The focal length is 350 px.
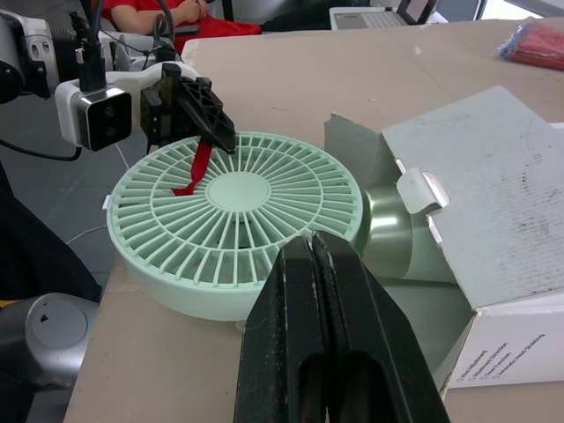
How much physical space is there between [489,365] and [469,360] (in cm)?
1.4

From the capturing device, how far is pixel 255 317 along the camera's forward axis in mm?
68

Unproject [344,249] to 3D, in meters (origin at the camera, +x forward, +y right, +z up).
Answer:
(0.079, 0.014, -0.009)

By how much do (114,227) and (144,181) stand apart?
0.04 metres

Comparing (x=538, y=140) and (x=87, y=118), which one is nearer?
(x=538, y=140)

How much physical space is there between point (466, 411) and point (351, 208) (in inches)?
4.84

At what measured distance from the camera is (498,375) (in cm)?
18.2

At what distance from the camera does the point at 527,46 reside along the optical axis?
52.3 cm

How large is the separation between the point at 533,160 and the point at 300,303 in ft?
0.60

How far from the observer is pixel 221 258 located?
6.45 inches

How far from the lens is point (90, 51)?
0.24 metres

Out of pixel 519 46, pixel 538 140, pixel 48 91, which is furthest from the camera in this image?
pixel 519 46

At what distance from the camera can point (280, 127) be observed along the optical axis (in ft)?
1.34

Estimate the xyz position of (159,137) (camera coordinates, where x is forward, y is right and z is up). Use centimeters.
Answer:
(27.1, -9.8, 5.7)

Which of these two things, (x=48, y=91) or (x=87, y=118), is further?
(x=48, y=91)

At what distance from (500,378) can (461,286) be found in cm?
7.2

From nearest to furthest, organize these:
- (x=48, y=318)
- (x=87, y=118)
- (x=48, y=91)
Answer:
(x=87, y=118)
(x=48, y=91)
(x=48, y=318)

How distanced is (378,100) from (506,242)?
333 millimetres

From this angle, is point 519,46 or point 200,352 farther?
point 519,46

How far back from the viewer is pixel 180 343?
0.22 metres

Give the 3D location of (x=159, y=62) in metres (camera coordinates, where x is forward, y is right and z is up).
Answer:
(0.308, -0.111, 0.133)

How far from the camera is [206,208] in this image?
19.5cm

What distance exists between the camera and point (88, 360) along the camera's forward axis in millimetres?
210
